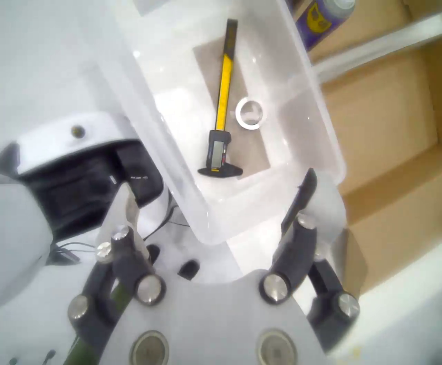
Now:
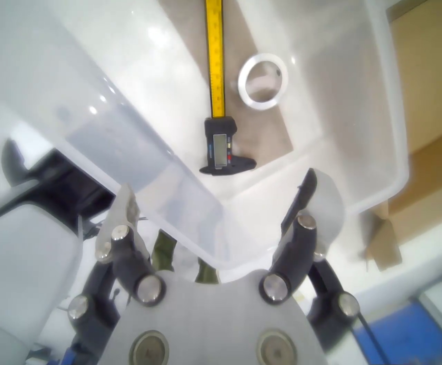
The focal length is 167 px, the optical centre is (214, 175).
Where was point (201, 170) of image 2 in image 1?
[199, 170]
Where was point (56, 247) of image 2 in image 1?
[31, 237]
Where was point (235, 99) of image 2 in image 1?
[232, 122]
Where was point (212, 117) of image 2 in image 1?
[215, 129]
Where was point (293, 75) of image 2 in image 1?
[270, 114]
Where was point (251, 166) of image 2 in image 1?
[239, 172]
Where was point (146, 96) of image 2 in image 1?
[172, 109]
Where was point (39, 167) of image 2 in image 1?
[29, 176]
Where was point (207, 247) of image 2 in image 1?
[197, 222]
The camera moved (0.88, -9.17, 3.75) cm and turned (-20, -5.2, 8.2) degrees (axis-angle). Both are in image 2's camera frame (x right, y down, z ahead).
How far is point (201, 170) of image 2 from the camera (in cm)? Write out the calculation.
In image 1: (199, 170)
Lens distortion: small
Without the rotation = (199, 170) rotated by (20, 5.2, -8.2) degrees = (209, 110)
Parallax in y = 110 − 170 = -60 px
Pixels from centre = 110 − 175 = -65 px
Depth = (focal length × move down − pixels from centre × move ahead) ÷ parallax = (167 × (-9.17) − (-65) × 3.75) ÷ (-60) = (-1531.39 − (-243.75)) ÷ (-60) = -1287.64 ÷ (-60) = 21.5 cm
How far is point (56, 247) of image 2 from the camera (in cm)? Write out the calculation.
In image 1: (31, 237)
Lens distortion: too large to triangulate
Estimated depth ≈ 30.8 cm
